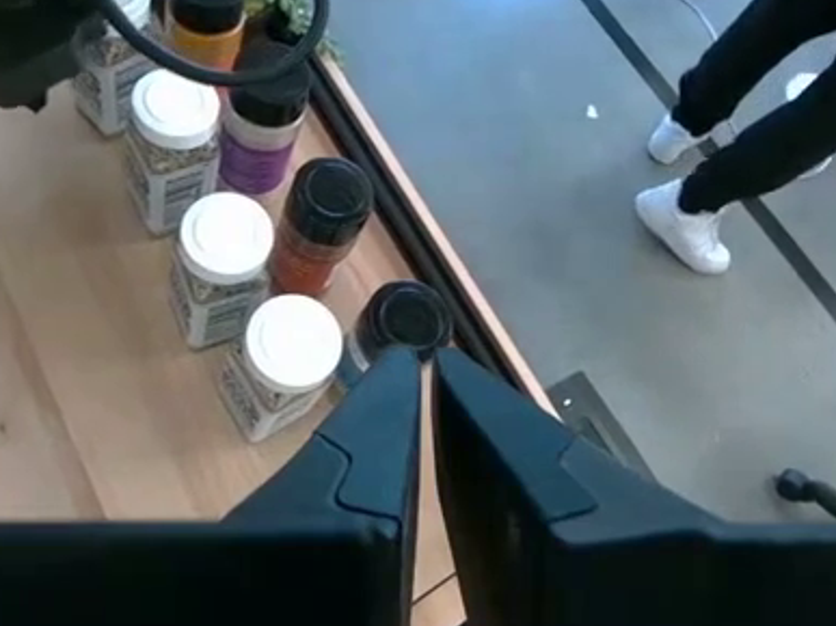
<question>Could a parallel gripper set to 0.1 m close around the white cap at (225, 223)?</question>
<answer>Yep</answer>
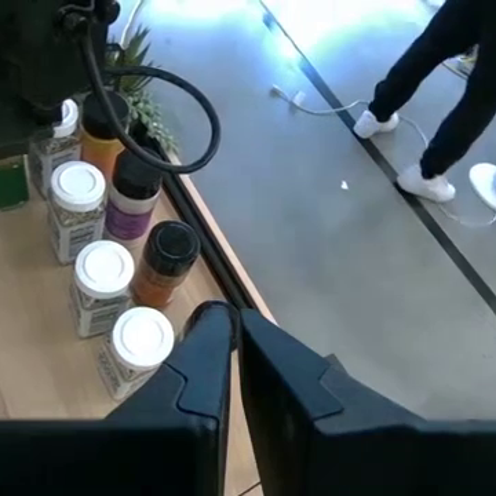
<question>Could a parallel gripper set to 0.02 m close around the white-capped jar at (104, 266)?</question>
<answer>Nope</answer>
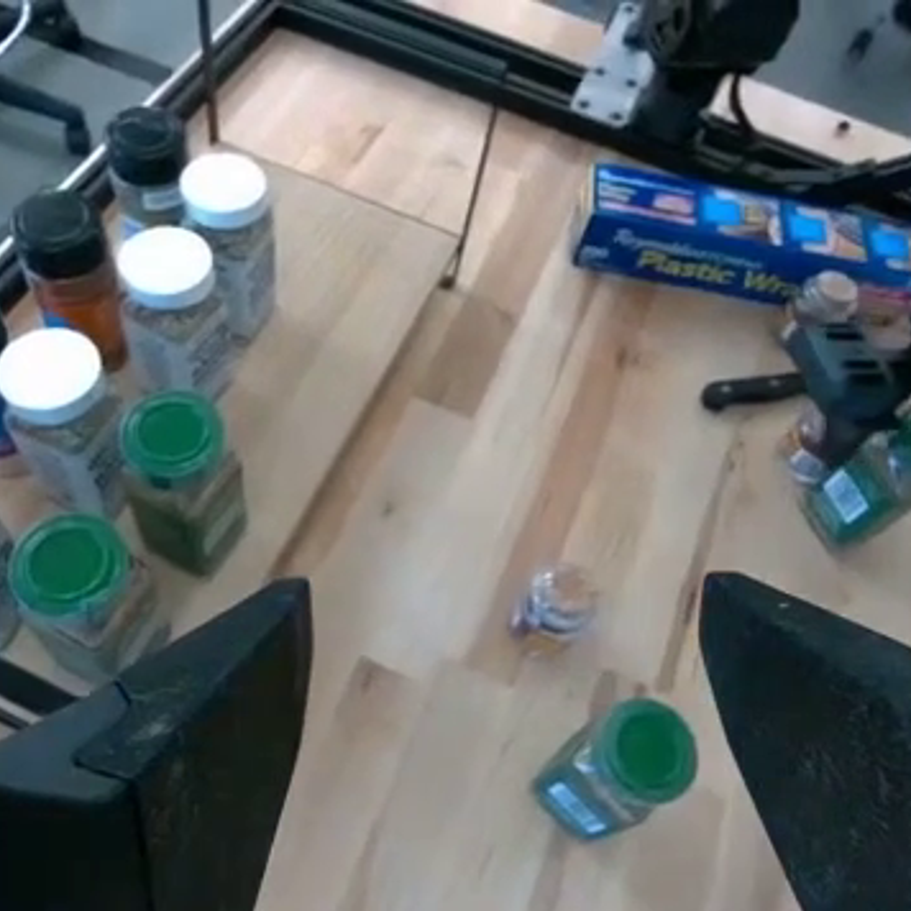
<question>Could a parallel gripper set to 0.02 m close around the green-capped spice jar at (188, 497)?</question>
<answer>Nope</answer>
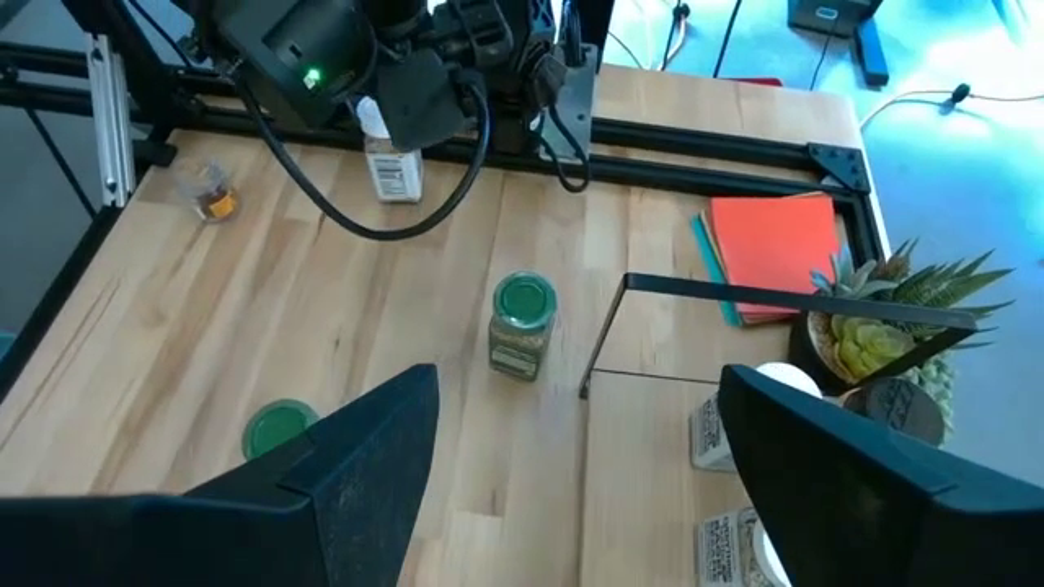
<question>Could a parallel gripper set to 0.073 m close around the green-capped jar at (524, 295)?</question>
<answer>Yep</answer>
